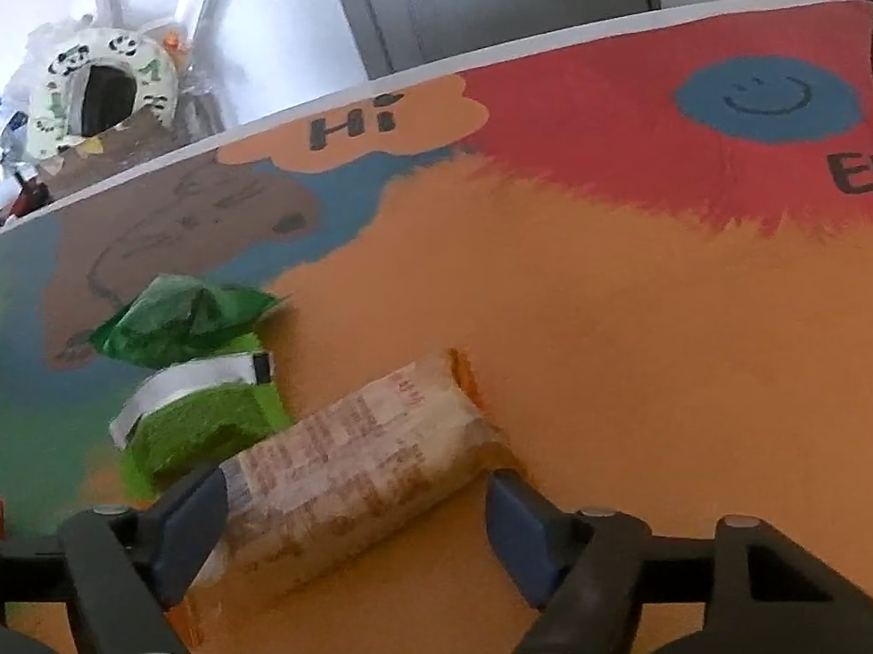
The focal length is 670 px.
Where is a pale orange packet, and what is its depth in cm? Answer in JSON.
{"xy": [316, 494], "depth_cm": 15.9}
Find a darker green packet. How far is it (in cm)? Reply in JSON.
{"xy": [182, 317], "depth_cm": 22.4}
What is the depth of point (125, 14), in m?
1.59
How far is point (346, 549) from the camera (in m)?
0.16
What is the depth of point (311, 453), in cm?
16.7
